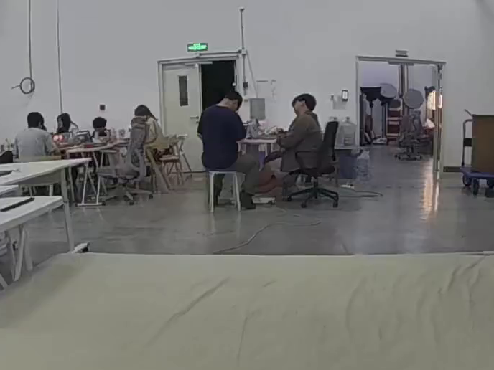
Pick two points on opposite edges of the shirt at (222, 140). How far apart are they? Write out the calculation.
True size ≈ 68.6 cm
Endpoints: (218, 104), (226, 168)
Size in the image = sqrt((226 - 218)^2 + (168 - 104)^2) = 64 px
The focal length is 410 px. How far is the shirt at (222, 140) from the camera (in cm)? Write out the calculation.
Depth = focal length * true size / size in the image = 410 * 68.6 / 64 = 439.5 cm
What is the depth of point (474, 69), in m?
6.327
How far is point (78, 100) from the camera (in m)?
7.009
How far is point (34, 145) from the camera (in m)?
4.574
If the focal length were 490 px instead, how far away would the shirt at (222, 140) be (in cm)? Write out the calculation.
Depth = focal length * true size / size in the image = 490 * 68.6 / 64 = 525.2 cm
